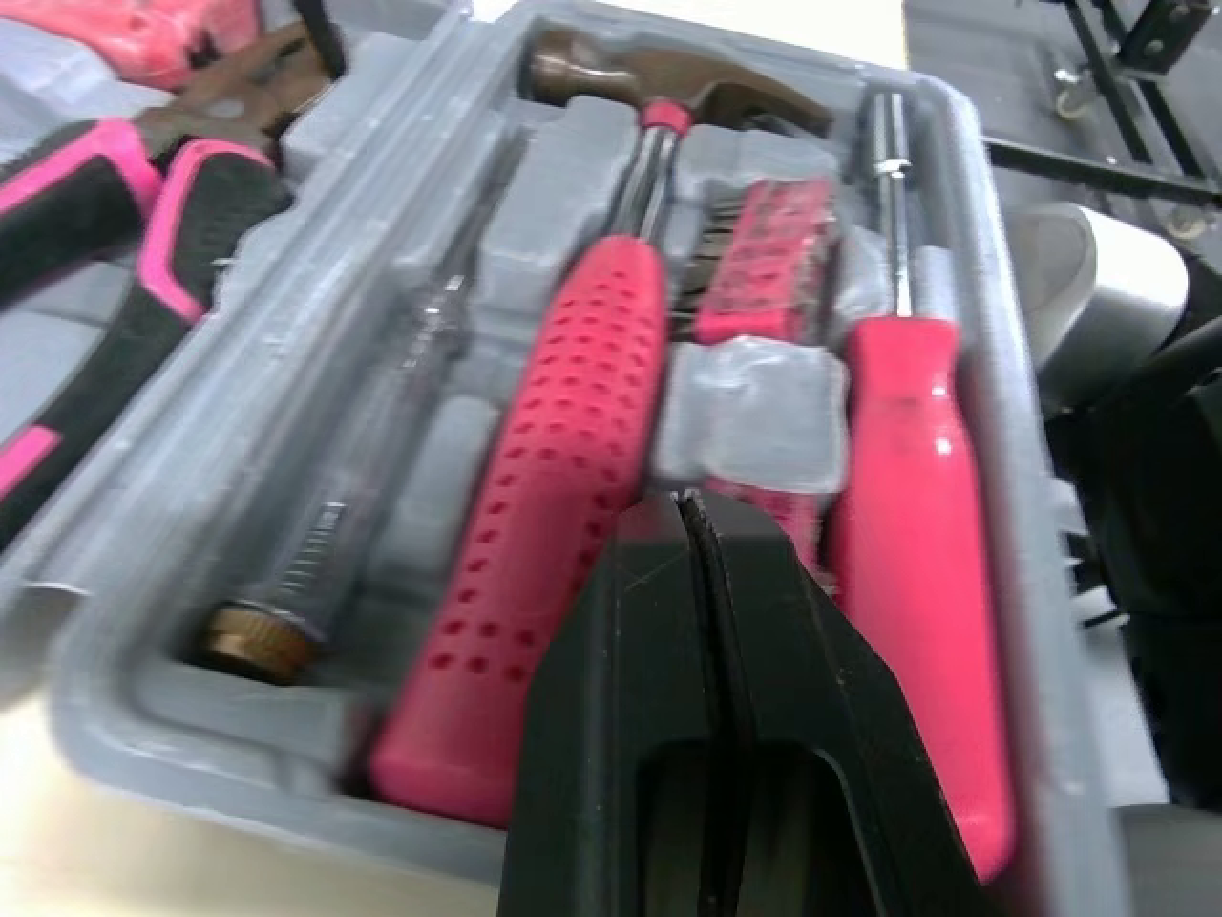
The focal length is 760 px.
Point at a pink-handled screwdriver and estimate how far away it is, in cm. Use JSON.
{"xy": [915, 516], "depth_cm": 11.1}
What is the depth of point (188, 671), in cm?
8.2
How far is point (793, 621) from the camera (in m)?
0.066
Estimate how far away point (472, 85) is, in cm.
15.9
